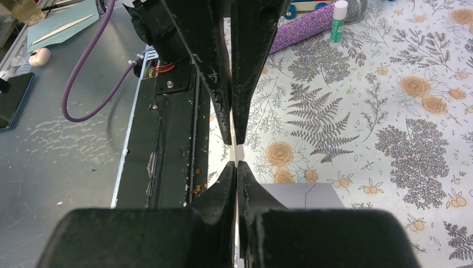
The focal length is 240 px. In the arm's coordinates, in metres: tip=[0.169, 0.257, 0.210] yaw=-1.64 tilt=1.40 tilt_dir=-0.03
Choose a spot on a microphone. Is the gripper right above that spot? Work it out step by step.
Microphone: at (310, 24)
Going straight down, the gripper lands at: (270, 225)
Offset right in the picture ≈ 0.099 m
Offset up in the picture ≈ 0.341 m
Picture right, in the arm's axes = (cos(yaw), sin(yaw)) = (cos(-1.64), sin(-1.64)) = (-0.069, -0.998)
Picture up, in the arm's axes = (-sin(yaw), cos(yaw)) = (0.998, -0.069)
Move = offset right * picture right + offset up * picture up = 0.099 * (-0.069, -0.998) + 0.341 * (0.998, -0.069) = (0.333, -0.122) m
Target = tip + move = (0.169, 0.257) + (0.333, -0.122) = (0.502, 0.135) m
Distance to move = sqrt(0.333^2 + (-0.122)^2) = 0.355 m
Lined up (within 0.02 m)? 0.355 >= 0.02, so no
